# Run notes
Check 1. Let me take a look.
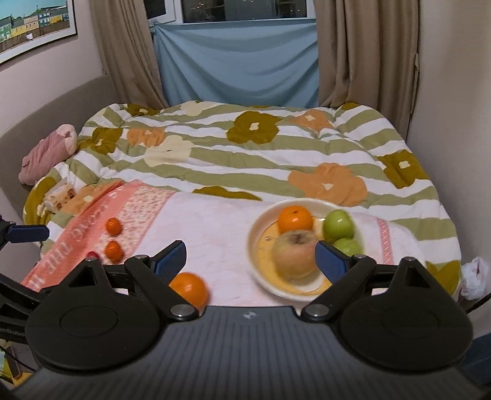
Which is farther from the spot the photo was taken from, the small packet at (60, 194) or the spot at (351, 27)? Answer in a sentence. Ranking the small packet at (60, 194) and the spot at (351, 27) by depth, the farther comes out as the spot at (351, 27).
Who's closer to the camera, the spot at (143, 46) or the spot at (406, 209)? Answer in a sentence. Of the spot at (143, 46) and the spot at (406, 209), the shallower in depth is the spot at (406, 209).
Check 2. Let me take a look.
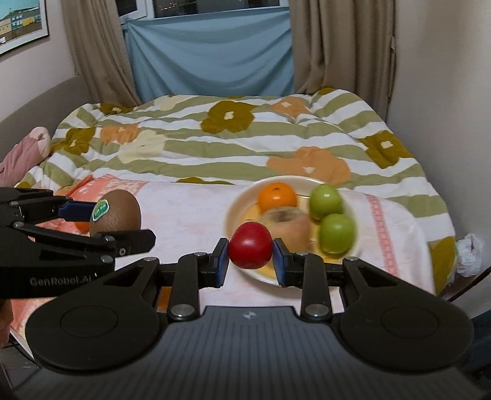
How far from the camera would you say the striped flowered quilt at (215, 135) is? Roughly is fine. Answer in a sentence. The range from the camera to the striped flowered quilt at (215, 135) is 934 millimetres.
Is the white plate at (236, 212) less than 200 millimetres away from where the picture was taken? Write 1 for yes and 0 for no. 0
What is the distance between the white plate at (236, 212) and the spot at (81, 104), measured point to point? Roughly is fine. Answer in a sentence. Measured in 3D, the distance from the white plate at (236, 212) to the spot at (81, 104) is 1611 millimetres.
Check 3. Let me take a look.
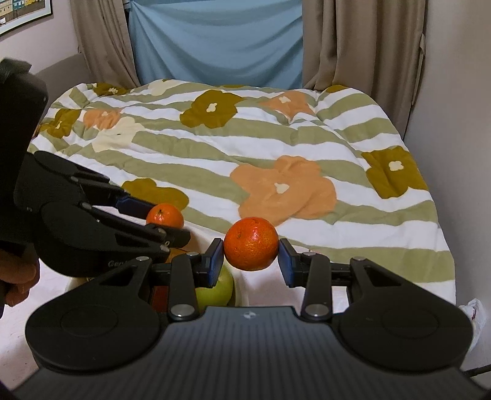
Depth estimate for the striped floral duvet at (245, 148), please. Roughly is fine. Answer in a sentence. Relative to the camera, the striped floral duvet at (245, 148) sits at a depth of 689 millimetres.
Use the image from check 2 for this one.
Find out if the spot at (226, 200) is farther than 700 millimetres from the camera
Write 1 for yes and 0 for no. 0
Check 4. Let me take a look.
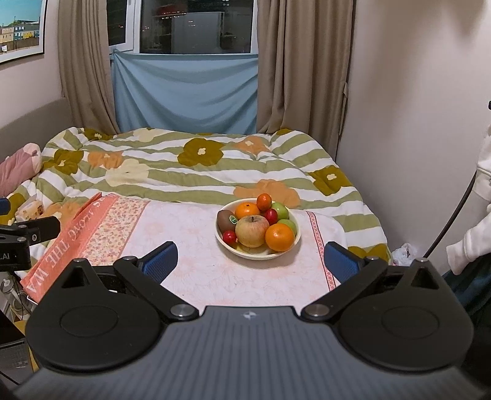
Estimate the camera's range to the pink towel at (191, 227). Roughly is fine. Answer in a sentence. Seen from the camera, the pink towel at (191, 227) lies at a depth of 539 millimetres.
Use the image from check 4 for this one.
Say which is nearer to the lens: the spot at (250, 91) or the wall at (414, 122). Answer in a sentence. Between the spot at (250, 91) and the wall at (414, 122), the one closer to the camera is the wall at (414, 122).
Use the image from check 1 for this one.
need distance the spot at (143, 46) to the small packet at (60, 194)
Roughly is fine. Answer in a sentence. The segment joining the spot at (143, 46) and the small packet at (60, 194) has a length of 1135 millimetres.
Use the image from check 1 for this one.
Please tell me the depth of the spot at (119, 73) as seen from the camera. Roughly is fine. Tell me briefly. The depth of the spot at (119, 73) is 1373 millimetres.
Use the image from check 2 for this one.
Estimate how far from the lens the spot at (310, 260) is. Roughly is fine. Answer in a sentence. The range from the camera to the spot at (310, 260) is 94 millimetres.
